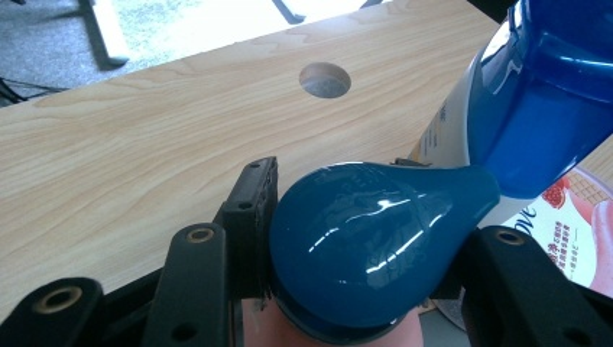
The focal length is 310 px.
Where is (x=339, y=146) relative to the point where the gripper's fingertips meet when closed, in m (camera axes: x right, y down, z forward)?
(0.017, -0.030, 0.147)

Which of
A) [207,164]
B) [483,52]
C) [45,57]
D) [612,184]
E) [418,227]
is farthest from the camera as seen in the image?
[45,57]

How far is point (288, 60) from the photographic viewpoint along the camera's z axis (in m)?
0.311

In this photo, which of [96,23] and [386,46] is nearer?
[386,46]

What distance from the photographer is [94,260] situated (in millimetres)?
196

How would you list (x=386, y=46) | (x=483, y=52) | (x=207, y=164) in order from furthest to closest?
(x=386, y=46) > (x=207, y=164) > (x=483, y=52)

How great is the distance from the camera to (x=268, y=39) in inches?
12.79

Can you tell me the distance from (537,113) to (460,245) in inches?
1.52

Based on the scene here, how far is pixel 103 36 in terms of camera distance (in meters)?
1.163

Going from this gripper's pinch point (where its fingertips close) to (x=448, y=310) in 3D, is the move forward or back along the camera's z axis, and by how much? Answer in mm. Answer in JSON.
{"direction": "forward", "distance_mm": 80}

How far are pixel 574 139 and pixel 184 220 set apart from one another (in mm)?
208

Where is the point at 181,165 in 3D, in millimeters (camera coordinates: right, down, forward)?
(-95, -6, 237)

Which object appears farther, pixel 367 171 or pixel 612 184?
pixel 612 184

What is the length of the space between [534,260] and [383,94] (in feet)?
0.830

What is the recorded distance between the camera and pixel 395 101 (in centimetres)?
29.4

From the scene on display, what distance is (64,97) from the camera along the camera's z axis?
0.262 meters

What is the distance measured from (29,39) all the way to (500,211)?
160.0 centimetres

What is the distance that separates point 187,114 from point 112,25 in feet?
4.130

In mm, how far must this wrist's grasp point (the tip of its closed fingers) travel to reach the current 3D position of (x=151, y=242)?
149

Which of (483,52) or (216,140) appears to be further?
(216,140)

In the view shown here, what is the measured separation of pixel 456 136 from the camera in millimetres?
100

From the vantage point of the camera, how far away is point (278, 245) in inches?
2.98

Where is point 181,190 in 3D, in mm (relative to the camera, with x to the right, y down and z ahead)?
(-91, 12, 227)

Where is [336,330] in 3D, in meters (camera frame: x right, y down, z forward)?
(0.007, 0.039, 0.078)

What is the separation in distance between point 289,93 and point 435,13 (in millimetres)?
229

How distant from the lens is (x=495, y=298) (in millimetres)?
60

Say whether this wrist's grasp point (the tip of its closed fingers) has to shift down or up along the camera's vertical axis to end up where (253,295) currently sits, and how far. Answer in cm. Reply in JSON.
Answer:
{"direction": "down", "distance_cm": 2.3}
